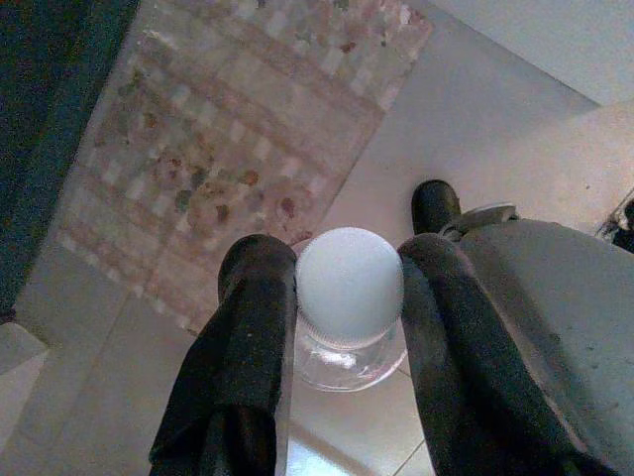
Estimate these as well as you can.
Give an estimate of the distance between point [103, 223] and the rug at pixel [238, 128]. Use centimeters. ~30.0 cm
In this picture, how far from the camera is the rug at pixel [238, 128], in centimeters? ~63.8 cm
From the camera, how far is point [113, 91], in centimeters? ~66.0 cm
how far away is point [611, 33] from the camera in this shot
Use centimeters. ~40.7 cm
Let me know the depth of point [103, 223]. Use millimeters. ~709 mm
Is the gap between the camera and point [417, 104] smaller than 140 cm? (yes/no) yes
